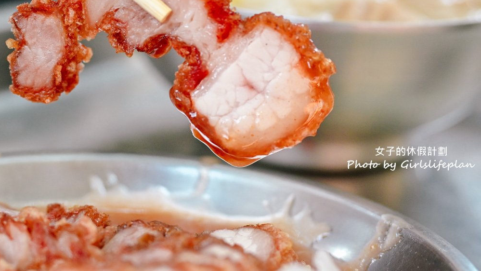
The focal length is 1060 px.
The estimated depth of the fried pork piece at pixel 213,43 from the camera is 24 centimetres.
